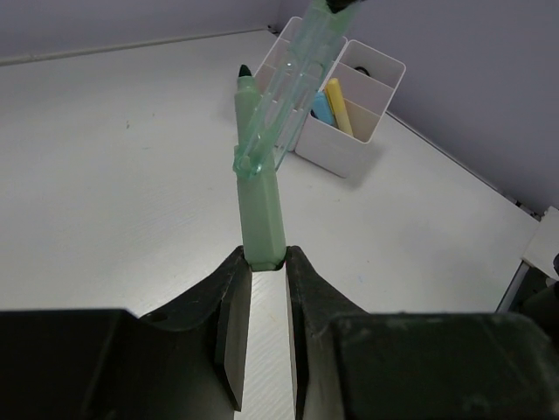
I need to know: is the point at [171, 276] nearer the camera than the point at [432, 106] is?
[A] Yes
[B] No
A
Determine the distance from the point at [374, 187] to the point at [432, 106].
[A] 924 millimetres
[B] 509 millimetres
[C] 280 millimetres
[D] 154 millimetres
C
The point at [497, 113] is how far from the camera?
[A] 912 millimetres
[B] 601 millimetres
B
